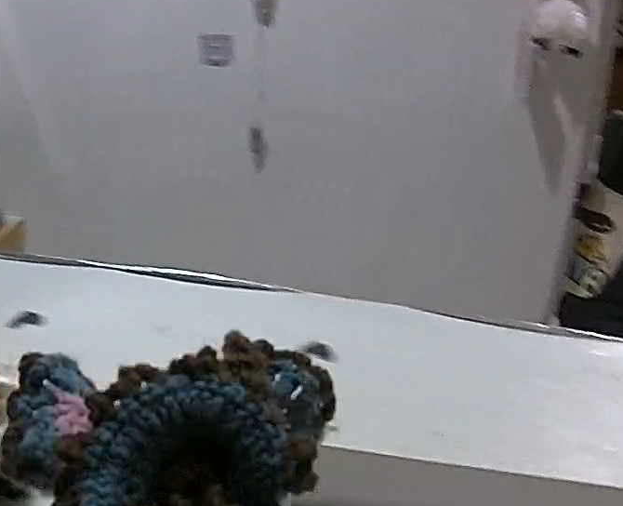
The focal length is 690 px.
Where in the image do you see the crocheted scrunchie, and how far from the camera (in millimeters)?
[186,498], 110 millimeters

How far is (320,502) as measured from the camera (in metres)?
0.40

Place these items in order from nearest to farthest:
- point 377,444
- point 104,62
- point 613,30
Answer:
point 377,444 < point 613,30 < point 104,62

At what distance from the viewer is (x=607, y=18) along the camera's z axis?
1079mm

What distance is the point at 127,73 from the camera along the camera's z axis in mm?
1212

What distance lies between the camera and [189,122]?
1.24 meters

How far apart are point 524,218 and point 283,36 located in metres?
0.54

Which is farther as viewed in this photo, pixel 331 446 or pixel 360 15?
pixel 360 15

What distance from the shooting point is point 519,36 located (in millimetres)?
1105

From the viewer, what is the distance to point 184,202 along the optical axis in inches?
51.08

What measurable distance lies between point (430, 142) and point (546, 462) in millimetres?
807

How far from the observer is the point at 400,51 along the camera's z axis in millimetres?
1148

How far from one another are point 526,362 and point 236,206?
31.24 inches

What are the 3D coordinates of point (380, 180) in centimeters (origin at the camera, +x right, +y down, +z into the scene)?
(12.7, -13.0, 124.4)

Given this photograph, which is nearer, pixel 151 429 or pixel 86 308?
pixel 151 429

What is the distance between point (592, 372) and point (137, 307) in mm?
422

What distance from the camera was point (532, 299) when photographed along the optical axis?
4.285 feet

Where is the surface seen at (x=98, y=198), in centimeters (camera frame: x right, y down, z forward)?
(-41.5, -11.2, 131.5)
